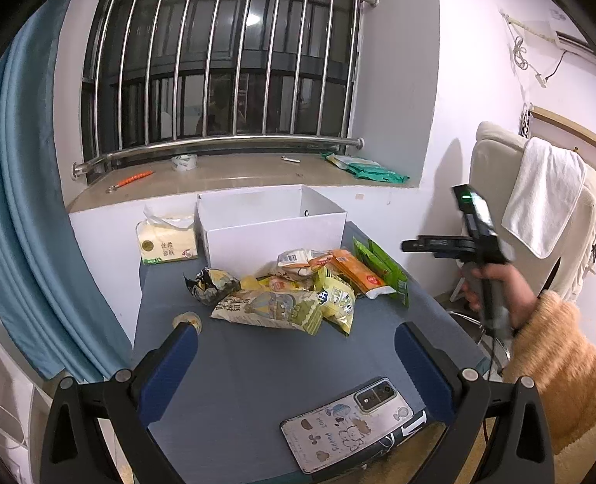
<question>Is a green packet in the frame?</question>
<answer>Yes</answer>
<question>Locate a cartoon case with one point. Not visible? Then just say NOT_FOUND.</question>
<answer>(350,420)</answer>
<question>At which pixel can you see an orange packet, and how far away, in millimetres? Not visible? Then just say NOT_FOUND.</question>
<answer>(357,275), 406 millimeters</answer>
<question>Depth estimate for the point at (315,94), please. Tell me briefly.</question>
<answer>The depth is 967 millimeters.</answer>
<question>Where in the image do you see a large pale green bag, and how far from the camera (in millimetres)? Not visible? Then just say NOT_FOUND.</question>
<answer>(272,308), 296 millimeters</answer>
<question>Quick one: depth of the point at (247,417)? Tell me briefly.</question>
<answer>Maybe 227 millimeters.</answer>
